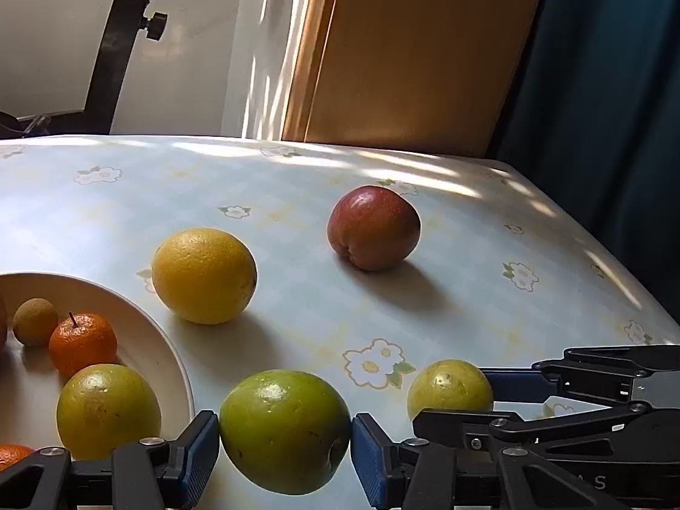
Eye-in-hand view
Would the red apple at [374, 228] need a longer hook than the green fruit at [285, 432] to pull it in to the camera? Answer in JSON.
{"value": "yes"}

For someone standing opposite the camera and facing it, is the red apple at [374, 228] to their left or right of the yellow orange at [204, 275]? Answer in JSON.
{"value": "left"}

Would the camera flash's light be weaker by the time it reached the red apple at [374, 228] than at the green fruit at [285, 432]? Answer in JSON.
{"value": "yes"}

After mirroring the image horizontally, which of the two has the larger x coordinate, the red apple at [374, 228] or the yellow orange at [204, 275]? Answer in JSON.
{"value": "the yellow orange"}

